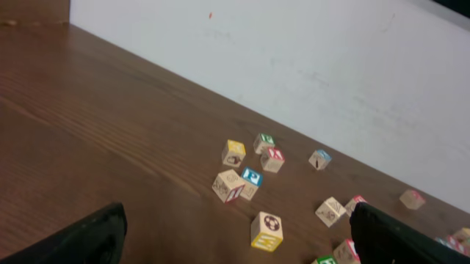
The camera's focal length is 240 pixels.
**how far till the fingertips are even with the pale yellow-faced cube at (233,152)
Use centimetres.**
Along the gripper's pointing direction, the pale yellow-faced cube at (233,152) lies ahead of the fingertips by 26.3cm.

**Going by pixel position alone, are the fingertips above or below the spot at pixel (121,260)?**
The fingertips appear above the spot at pixel (121,260) in the camera image.

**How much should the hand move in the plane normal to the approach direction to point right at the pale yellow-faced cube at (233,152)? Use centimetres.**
To line the gripper up with the pale yellow-faced cube at (233,152) in its own frame, it should move 0.5cm to the left and 12.9cm down.

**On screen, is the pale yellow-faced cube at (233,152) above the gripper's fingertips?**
Yes.

